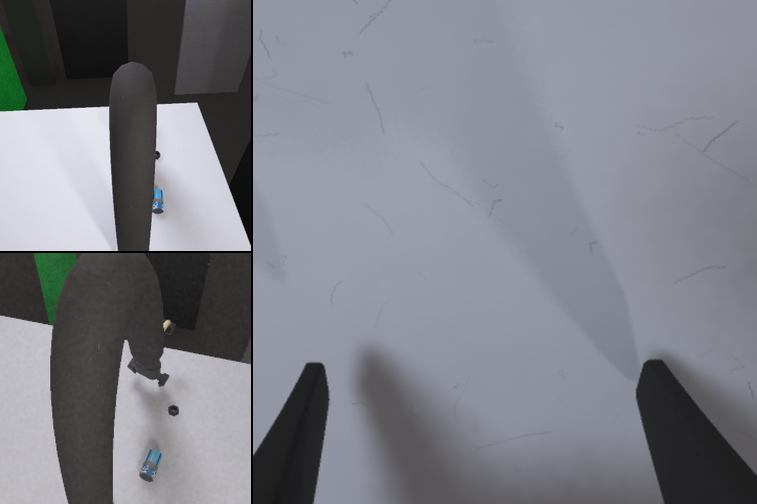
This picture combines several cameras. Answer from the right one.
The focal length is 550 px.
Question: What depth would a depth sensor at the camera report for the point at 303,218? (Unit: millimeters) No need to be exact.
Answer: 151

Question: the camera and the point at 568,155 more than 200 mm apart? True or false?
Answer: false

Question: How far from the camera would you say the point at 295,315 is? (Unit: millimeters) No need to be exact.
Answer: 156

